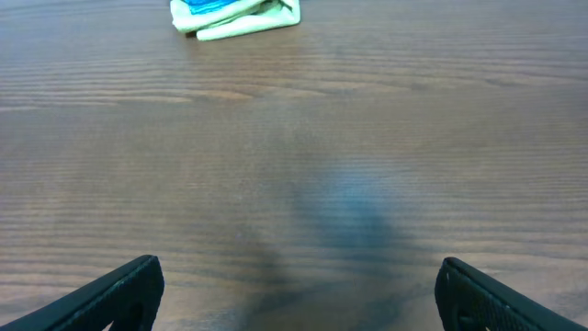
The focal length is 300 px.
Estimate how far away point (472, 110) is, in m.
0.285
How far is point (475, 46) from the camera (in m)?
0.344
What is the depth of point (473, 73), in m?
0.317
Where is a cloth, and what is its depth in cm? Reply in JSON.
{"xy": [221, 18], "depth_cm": 34.9}
